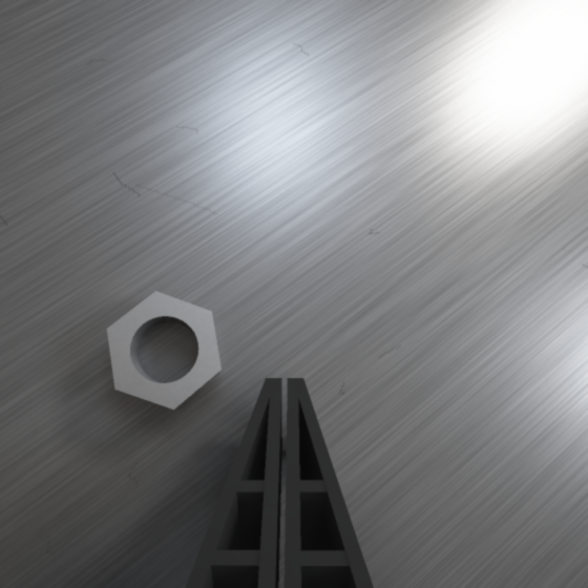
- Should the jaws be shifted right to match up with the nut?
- No.
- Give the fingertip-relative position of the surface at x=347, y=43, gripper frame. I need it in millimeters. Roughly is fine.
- 15 millimetres right, then 61 millimetres up, then 61 millimetres forward.
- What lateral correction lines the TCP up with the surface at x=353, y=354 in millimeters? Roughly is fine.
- 15 millimetres right.
